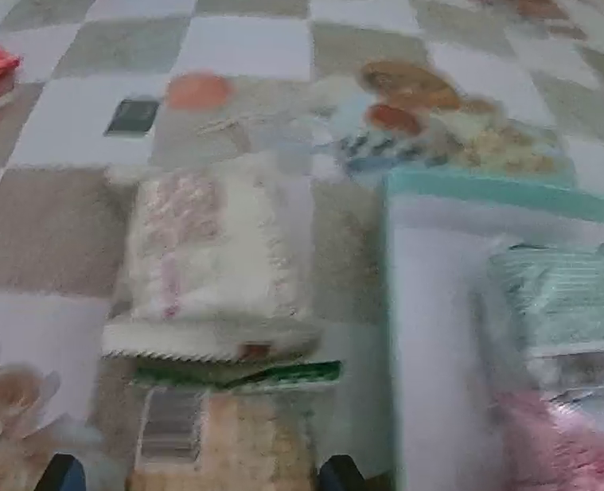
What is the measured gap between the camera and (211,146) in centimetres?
19.5

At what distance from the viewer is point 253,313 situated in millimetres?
137

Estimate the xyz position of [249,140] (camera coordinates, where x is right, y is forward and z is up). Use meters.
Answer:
(-0.020, 0.199, 0.044)

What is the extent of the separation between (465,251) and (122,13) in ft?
0.754

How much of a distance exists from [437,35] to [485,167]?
0.356ft

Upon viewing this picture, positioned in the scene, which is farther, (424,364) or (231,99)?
(231,99)

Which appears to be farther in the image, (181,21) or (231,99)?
(181,21)

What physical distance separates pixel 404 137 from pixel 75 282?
0.148 meters

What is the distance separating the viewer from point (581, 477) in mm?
100

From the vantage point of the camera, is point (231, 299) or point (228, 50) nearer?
point (231, 299)

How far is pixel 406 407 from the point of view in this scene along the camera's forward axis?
141 millimetres

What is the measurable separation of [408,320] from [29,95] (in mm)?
202

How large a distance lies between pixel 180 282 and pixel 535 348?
0.107 metres

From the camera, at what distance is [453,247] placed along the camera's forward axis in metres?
0.175

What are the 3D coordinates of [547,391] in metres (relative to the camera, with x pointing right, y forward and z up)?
(0.073, 0.125, -0.037)

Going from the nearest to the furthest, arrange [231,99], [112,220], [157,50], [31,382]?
1. [31,382]
2. [112,220]
3. [231,99]
4. [157,50]

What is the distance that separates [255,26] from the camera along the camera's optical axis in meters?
0.251

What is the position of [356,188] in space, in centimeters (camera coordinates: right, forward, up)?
(2.1, 19.0, 2.2)

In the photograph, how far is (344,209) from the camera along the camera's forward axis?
18.3 cm

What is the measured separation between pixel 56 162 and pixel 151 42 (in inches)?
3.68

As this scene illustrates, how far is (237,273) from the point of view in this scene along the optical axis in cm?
14.3

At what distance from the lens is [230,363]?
13.5cm

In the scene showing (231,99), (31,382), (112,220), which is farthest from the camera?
(231,99)
